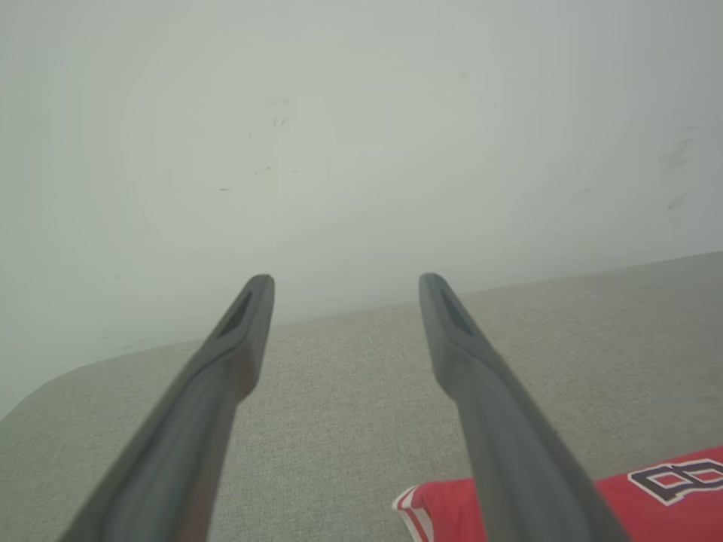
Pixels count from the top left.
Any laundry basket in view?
No
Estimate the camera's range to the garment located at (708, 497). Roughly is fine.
199 mm
